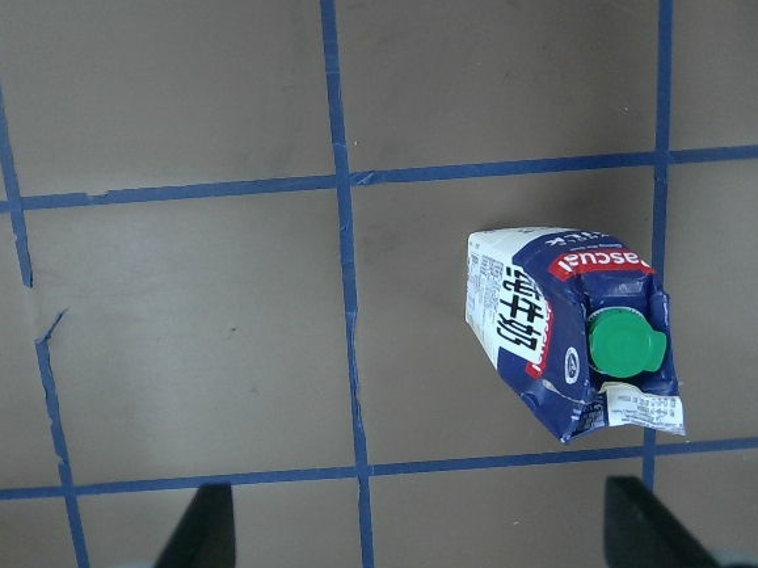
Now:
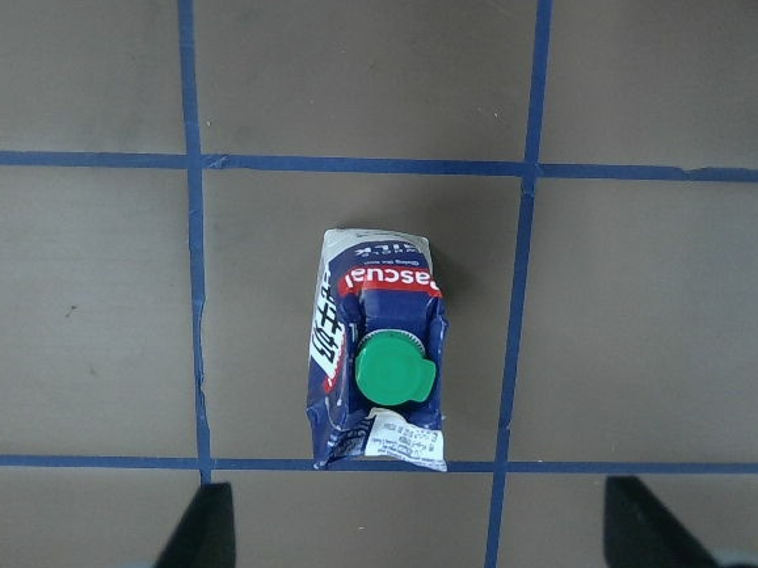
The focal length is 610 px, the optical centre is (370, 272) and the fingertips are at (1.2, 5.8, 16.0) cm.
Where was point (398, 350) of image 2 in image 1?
[629, 324]
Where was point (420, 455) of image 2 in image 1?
[662, 421]
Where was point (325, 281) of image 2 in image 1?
[510, 275]
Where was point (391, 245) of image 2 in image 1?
[580, 234]
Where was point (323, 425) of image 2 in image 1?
[550, 405]
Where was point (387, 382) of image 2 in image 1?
[621, 355]
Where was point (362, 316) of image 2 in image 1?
[586, 297]
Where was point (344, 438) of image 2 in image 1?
[582, 413]
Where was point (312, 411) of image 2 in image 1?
[529, 395]
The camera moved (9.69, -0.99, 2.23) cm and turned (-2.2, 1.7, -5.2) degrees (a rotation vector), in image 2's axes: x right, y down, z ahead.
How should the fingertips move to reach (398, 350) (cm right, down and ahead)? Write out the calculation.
Match in image 1: (629, 324)
Lens distortion: small
Corrected for the turn = (629, 324) rotated by (2.2, -1.7, 5.2) degrees = (603, 322)
Parallax in x = 603 - 398 = 205 px
Pixels from centre = 603 - 370 = 233 px
Depth = (focal length × move right - pixels from centre × move ahead) / parallax = (610 × 9.69 - 233 × 2.23) / 205 = (5910.9 - 519.59) / 205 = 5391.31 / 205 = 26.3 cm
Right of the camera = (x - centre x) × depth / focal length = (398 - 370) × 26.3 / 610 = 1.2 cm
Down from the camera = (y - centre y) × depth / focal length = (350 - 272) × 26.3 / 610 = 3.4 cm
Offset = (right, down, depth) - fingertips = (1.2, 3.4, 26.3) - (1.2, 5.8, 16.0) = (0.0, -2.4, 10.3) cm
If I closed now, would that point be between the fingertips? no
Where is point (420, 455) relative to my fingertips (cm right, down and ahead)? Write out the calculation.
Match in image 1: (662, 421)
Lens distortion: small
Corrected for the turn = (662, 421) rotated by (2.2, -1.7, 5.2) degrees = (624, 419)
Parallax in x = 624 - 420 = 204 px
Pixels from centre = 624 - 370 = 254 px
Depth = (focal length × move right - pixels from centre × move ahead) / parallax = (610 × 9.69 - 254 × 2.23) / 204 = (5910.9 - 566.42) / 204 = 5344.48 / 204 = 26.2 cm
Right of the camera = (x - centre x) × depth / focal length = (420 - 370) × 26.2 / 610 = 2.1 cm
Down from the camera = (y - centre y) × depth / focal length = (455 - 272) × 26.2 / 610 = 7.9 cm
Offset = (right, down, depth) - fingertips = (2.1, 7.9, 26.2) - (1.2, 5.8, 16.0) = (0.9, 2.1, 10.2) cm
If I closed now, would that point be between the fingertips? no
